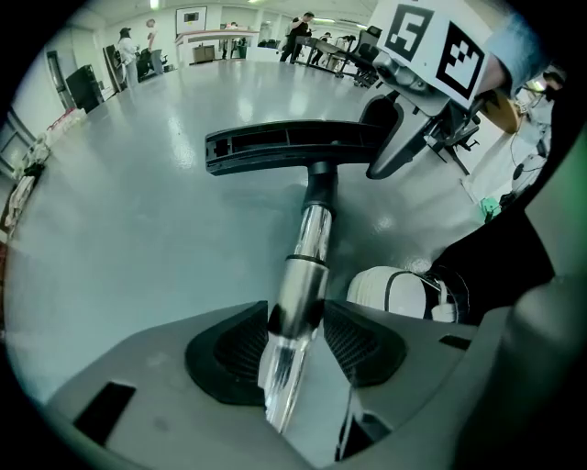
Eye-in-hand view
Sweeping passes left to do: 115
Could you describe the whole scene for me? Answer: A fisheye view looks out over a large room with a smooth, shiny floor, where a few people are standing near tables in the background. In front, a gripper holds a shiny metal tube attached to a long black head. On the right are a white shoe, a dark trouser leg and another device carrying black-and-white square markers.
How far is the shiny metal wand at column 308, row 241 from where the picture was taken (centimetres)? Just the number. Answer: 13.8
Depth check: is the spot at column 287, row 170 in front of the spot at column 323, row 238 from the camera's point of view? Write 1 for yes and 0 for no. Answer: 0
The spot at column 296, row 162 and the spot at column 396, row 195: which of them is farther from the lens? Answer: spot at column 396, row 195
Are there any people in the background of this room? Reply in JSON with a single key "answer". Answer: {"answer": "yes"}
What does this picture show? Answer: It shows a gripper holding a metal tube with a wide black head above the floor of a large, bright room with people in the distance.
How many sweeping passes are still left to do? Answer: 115 passes
